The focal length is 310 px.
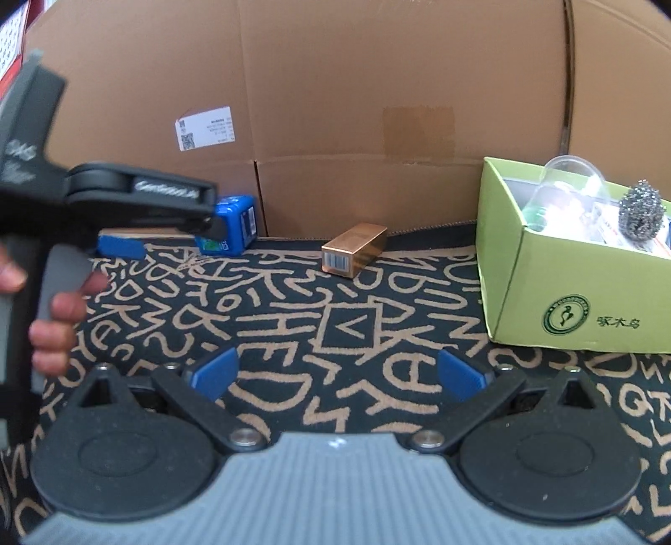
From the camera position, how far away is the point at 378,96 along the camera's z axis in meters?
0.262

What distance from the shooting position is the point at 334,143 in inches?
11.57

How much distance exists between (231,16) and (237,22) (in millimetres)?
11

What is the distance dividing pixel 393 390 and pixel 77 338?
10.50 inches

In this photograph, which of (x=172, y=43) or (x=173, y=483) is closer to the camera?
(x=173, y=483)

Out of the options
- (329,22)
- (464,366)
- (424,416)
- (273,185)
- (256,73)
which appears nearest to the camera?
(464,366)

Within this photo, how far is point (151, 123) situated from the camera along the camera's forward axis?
304 mm

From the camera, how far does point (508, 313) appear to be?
0.173m

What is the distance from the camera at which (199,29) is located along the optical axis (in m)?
0.236

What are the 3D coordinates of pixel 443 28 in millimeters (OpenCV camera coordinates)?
(99, -225, 211)

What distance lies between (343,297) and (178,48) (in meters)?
0.330

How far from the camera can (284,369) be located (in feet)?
0.612

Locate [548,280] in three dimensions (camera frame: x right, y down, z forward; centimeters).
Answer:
(12.3, 0.6, 15.0)

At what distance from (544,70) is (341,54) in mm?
206

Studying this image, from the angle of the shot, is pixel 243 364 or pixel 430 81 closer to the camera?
pixel 243 364

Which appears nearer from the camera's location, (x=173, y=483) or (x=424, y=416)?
(x=173, y=483)

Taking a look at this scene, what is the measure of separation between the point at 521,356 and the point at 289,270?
21.1 cm

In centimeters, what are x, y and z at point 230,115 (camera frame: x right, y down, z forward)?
(-11.4, -16.6, 29.1)

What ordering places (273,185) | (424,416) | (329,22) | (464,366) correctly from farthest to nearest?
(273,185) > (329,22) > (424,416) > (464,366)

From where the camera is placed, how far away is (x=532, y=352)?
180mm

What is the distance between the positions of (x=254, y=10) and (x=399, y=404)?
36.2 centimetres

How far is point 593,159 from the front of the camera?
0.763ft

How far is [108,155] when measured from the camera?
1.100 feet
